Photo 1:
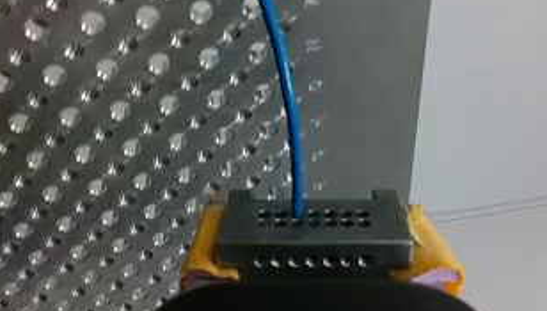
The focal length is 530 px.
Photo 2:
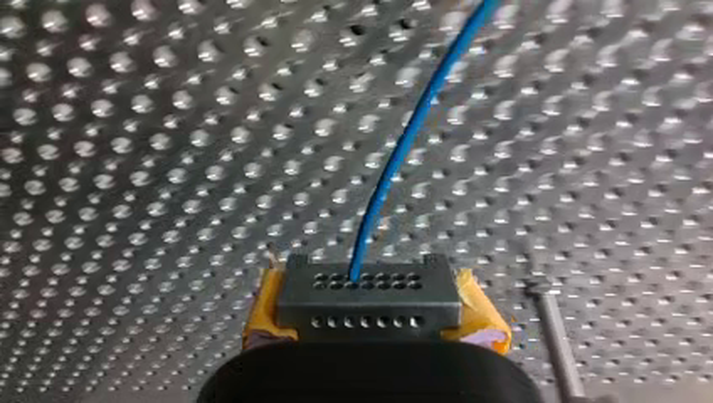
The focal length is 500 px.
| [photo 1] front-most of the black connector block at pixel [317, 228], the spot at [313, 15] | the black connector block at pixel [317, 228] |
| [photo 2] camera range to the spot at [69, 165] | 25cm |
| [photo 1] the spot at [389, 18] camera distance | 22cm |
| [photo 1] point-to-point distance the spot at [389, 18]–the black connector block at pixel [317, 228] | 13cm |
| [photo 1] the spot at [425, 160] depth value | 107cm |
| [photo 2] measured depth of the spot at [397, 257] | 28cm |
